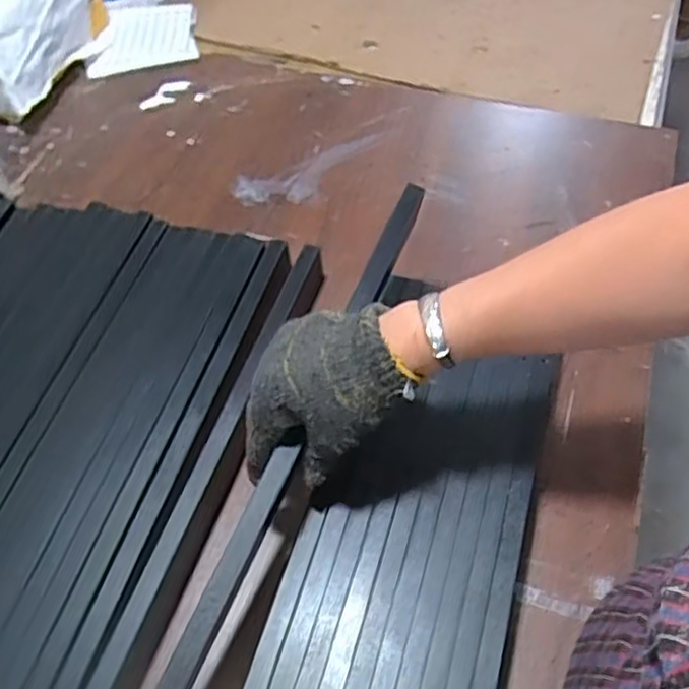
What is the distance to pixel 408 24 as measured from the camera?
980 mm

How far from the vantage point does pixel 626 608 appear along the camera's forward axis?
38.5 cm

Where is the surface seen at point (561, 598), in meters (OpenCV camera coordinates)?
(0.160, 0.186, 0.479)

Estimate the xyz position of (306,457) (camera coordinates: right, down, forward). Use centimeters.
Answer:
(-2.2, 8.0, 46.8)

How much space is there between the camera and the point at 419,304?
43.4 cm

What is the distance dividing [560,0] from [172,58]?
0.542 m

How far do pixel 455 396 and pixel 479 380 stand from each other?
0.022m

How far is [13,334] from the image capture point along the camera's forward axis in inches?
25.64

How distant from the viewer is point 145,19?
0.978 meters

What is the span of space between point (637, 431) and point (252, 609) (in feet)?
1.130

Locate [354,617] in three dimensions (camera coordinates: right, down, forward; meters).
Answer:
(0.009, 0.184, 0.449)

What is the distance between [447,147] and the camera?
0.801 meters

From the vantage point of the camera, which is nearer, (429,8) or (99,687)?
(99,687)

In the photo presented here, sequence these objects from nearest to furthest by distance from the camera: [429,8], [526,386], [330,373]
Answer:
[330,373]
[526,386]
[429,8]

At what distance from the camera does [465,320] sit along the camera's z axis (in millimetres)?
412

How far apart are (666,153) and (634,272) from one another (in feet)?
1.532

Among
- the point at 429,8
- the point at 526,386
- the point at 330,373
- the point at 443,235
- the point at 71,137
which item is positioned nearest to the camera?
the point at 330,373

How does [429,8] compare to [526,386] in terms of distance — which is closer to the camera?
[526,386]

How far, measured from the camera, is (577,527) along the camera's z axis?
1.677ft

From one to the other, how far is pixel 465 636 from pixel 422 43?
2.521 feet

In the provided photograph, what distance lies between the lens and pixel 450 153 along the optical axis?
0.793m

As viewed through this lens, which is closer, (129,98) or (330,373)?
(330,373)

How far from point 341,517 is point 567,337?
20.3cm
